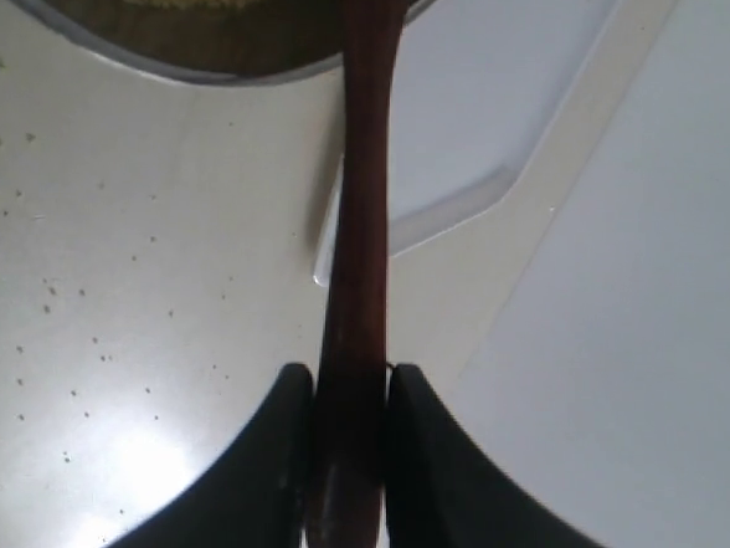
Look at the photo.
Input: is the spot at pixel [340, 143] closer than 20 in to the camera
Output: Yes.
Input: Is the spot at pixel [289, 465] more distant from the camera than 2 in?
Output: Yes.
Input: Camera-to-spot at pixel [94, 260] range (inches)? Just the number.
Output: 8.8
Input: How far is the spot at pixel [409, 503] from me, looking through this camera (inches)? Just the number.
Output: 3.5
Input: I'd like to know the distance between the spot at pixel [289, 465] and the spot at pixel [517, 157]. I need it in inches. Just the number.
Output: 14.9
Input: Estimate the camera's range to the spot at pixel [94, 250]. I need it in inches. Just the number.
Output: 8.6
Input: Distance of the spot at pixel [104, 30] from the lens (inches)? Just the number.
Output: 3.9
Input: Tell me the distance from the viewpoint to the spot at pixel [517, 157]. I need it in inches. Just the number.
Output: 16.8
